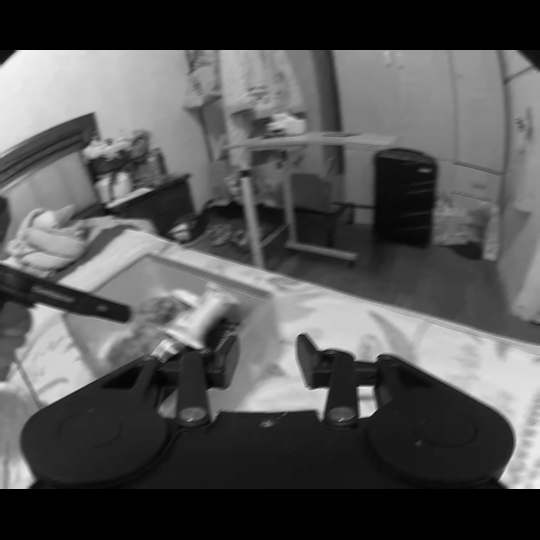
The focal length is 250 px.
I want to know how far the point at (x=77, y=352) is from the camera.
Roughly 379 mm

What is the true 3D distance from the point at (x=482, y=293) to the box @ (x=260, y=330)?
Roughly 1248 mm

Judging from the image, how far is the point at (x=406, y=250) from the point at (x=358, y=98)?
Roughly 925 mm

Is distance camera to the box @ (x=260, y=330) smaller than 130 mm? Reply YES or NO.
NO

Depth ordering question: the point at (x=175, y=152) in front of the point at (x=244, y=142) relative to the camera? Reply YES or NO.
NO

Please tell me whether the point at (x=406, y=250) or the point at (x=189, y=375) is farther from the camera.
The point at (x=406, y=250)

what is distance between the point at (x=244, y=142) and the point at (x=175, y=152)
Roughly 885 mm

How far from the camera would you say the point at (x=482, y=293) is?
Roughly 919 mm

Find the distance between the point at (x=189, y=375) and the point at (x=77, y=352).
Roughly 489 mm

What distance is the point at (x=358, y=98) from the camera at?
Roughly 1133 mm

